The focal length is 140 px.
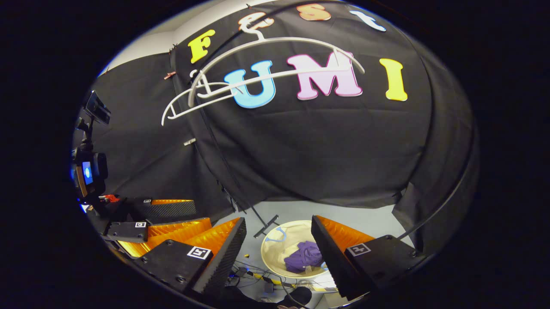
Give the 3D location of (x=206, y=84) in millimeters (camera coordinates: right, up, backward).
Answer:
(-141, 168, -213)

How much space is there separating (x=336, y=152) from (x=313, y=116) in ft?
0.922

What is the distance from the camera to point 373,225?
0.711m

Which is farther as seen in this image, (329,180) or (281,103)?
(329,180)

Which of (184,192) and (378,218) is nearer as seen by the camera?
(378,218)

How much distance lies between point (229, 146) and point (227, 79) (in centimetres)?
54.4

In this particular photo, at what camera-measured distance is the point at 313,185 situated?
0.978 m

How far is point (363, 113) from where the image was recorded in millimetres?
577

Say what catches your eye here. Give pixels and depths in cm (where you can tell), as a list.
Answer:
- hangers (279, 45)
- garment (303, 257): 54.2 cm
- hamper (275, 246): 54.2 cm

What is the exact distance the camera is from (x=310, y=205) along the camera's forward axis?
44.32 inches

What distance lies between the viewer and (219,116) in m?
0.823

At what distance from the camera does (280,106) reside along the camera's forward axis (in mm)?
697

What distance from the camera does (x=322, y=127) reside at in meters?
0.701

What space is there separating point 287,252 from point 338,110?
2.991 ft

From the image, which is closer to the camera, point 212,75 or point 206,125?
point 206,125

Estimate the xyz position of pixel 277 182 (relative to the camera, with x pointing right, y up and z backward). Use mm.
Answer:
(11, -219, -1056)

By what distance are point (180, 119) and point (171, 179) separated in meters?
0.529

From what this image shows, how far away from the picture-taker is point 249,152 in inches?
36.90
